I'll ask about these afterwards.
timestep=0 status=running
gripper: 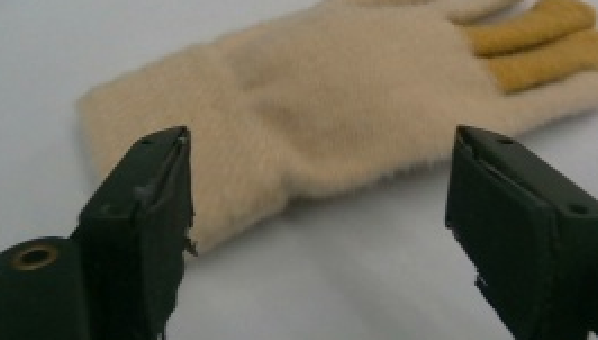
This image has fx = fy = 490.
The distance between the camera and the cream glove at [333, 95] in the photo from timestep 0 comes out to 15.1 cm.
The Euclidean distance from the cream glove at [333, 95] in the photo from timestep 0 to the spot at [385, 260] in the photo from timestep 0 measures 5.4 cm.
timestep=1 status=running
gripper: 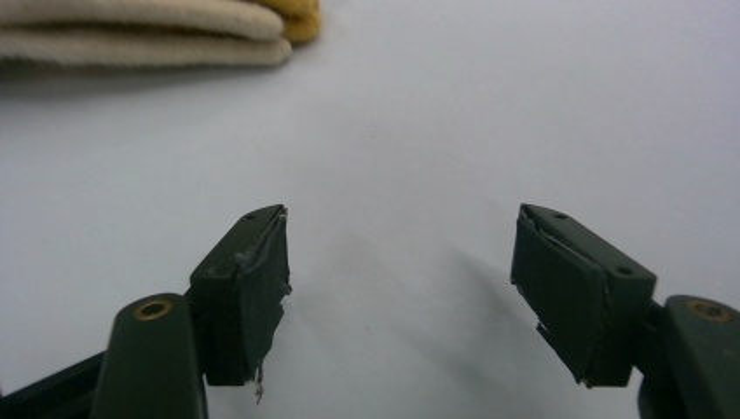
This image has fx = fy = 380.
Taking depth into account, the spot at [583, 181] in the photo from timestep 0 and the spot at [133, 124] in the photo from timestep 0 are 15.5 cm apart.
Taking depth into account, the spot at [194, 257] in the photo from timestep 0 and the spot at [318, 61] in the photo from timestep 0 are 7.4 cm apart.
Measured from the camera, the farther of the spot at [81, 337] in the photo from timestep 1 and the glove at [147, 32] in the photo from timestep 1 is the glove at [147, 32] in the photo from timestep 1.
